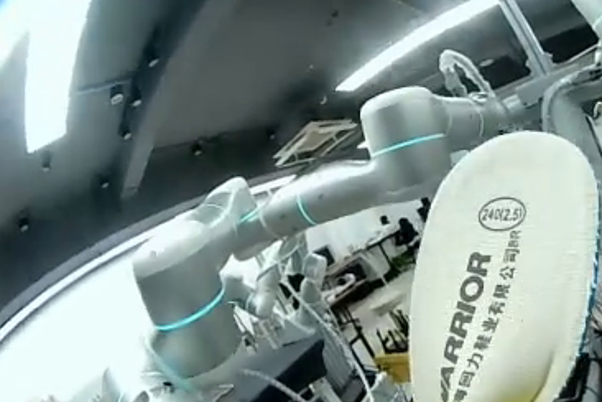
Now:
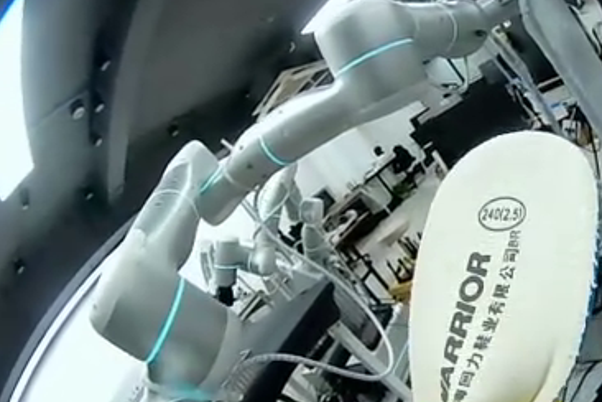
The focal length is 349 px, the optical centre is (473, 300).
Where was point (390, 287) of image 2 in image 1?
[376, 355]
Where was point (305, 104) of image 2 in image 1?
[341, 175]
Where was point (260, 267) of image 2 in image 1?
[258, 309]
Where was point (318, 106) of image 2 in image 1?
[353, 180]
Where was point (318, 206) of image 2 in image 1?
[321, 264]
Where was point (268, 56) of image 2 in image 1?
[300, 103]
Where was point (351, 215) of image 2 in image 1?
[349, 278]
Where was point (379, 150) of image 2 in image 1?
[384, 220]
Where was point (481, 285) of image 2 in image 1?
moved
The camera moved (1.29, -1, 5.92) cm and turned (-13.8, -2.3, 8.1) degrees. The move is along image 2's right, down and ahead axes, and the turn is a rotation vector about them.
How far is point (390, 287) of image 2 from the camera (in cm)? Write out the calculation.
Same point in image 1: (376, 355)
Lens distortion: small
Without the rotation = (376, 355) rotated by (13.8, 2.3, -8.1) degrees = (395, 282)
Disparity in x = 395 - 390 = 5 px, too small to triangulate
Depth by eye ≈ 243.5 cm
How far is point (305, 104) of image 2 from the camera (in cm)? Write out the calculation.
Same point in image 1: (341, 175)
Lens distortion: too large to triangulate
Depth by eye ≈ 37.1 cm
